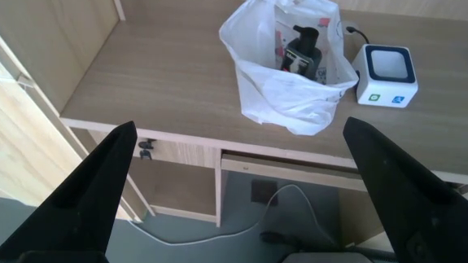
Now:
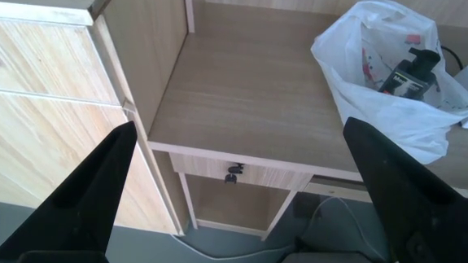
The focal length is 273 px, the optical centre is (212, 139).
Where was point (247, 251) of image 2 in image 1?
[202, 236]
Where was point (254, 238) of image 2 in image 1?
[209, 224]
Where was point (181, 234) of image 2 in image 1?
[138, 220]
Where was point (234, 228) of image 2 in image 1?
[189, 214]
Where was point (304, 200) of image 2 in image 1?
[259, 186]
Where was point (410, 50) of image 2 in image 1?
[295, 28]
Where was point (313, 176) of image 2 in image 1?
[222, 151]
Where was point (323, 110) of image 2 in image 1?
[231, 88]
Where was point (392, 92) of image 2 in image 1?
[289, 69]
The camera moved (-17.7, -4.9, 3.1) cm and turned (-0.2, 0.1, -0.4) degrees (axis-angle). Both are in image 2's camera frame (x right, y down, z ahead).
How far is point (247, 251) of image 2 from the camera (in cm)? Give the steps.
Match in image 1: (202, 236)
Lens distortion: small
Without the rotation = (202, 236) rotated by (0.2, -0.1, 0.4) degrees = (201, 235)
Parallax in x = 201 - 247 = -46 px
Pixels from centre = 201 - 212 = -11 px
Depth = (focal length * move right - pixels from centre * move ahead) / parallax = (273 * (-17.7) - (-11) * 3.1) / (-46) = (-4832.1 - (-34.1)) / (-46) = -4798 / (-46) = 104.3 cm
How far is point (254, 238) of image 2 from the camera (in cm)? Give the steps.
Match in image 1: (209, 224)
Lens distortion: small
Without the rotation = (209, 224) rotated by (0.2, -0.1, 0.4) degrees = (208, 223)
Parallax in x = 208 - 254 = -46 px
Pixels from centre = 208 - 212 = -4 px
Depth = (focal length * move right - pixels from centre * move ahead) / parallax = (273 * (-17.7) - (-4) * 3.1) / (-46) = (-4832.1 - (-12.4)) / (-46) = -4819.7 / (-46) = 104.8 cm
